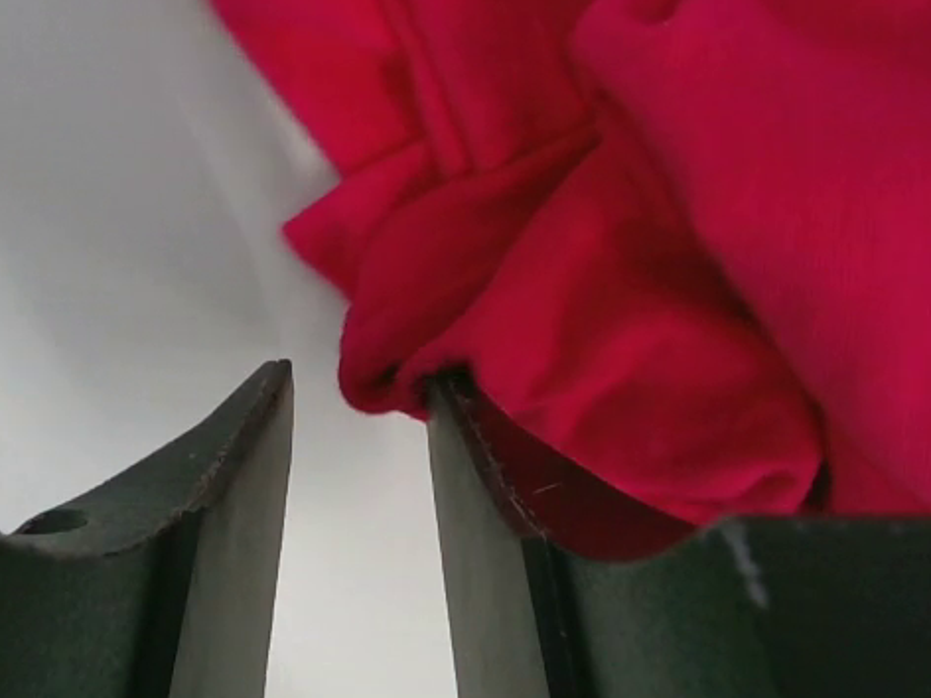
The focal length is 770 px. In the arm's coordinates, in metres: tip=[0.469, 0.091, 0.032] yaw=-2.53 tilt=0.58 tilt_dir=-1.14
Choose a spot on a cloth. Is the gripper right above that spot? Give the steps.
Cloth: pixel (634, 75)
Where the gripper would land: (353, 363)
Gap right in the picture ≈ 0.038 m
Gap up in the picture ≈ 0.055 m
Picture right, in the arm's axes = (cos(yaw), sin(yaw)) = (cos(-2.53), sin(-2.53)) = (-0.819, -0.574)
Picture up, in the arm's axes = (-sin(yaw), cos(yaw)) = (0.574, -0.819)
Move = gap right · picture right + gap up · picture up = 0.038 · (-0.819, -0.574) + 0.055 · (0.574, -0.819) = (0.000, -0.067) m
Target = tip + move = (0.469, 0.091) + (0.000, -0.067) = (0.469, 0.024) m
Distance to move = √(0.000² + (-0.067)²) = 0.067 m
Lined up (within 0.02 m)? 0.067 ≥ 0.02, so no
